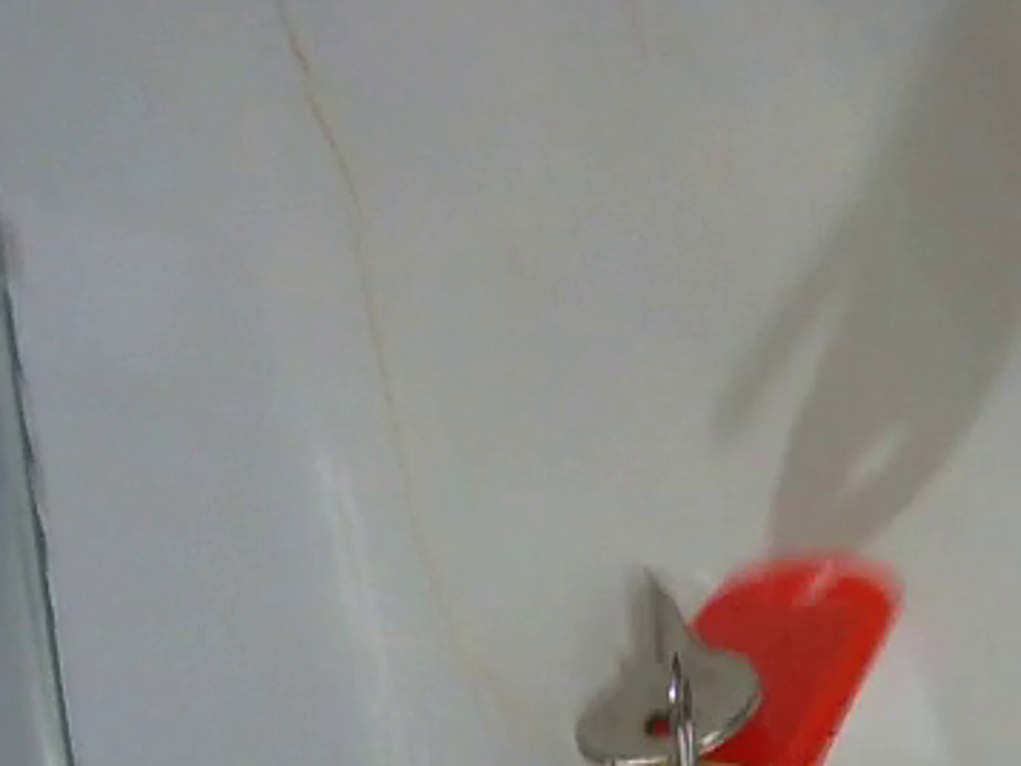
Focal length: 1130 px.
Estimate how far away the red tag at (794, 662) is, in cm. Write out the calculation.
Physical span ≈ 2.2 cm
Opposite edges: (698, 614), (856, 694)
Span in the image = √((856 - 698)² + (694 - 614)²) = 177 px
Depth = focal length · physical span / span in the image = 1130 · 2.2 / 177 = 14.0 cm
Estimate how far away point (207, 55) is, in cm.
17.9
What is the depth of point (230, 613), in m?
0.152
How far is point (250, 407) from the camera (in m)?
0.160
